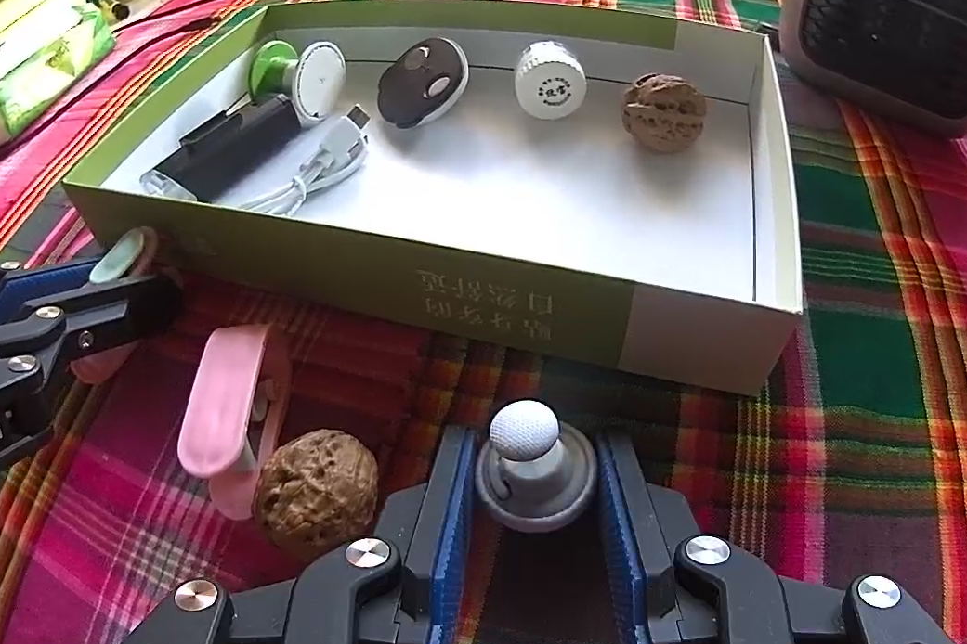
Which side should I shove the walnut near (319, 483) from, left or right, so it slides out of the frame across the more distant side edge? -> left
Is the walnut closer to the image's left edge than to its right edge? -> yes
